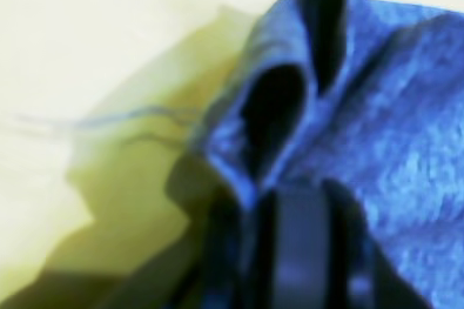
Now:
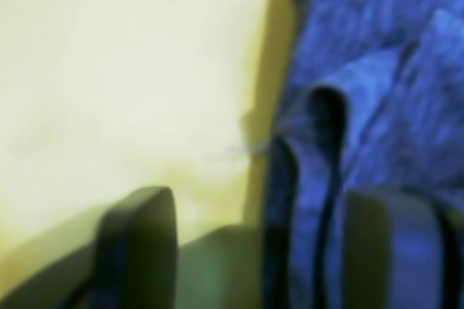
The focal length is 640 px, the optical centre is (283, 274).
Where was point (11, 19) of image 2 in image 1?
out of view
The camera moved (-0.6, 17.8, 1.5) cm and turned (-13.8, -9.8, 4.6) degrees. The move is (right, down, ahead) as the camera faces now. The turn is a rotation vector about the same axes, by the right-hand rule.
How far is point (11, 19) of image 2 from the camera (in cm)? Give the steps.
Match in image 1: out of view, so can't triangulate
Depth ≈ 11.6 cm
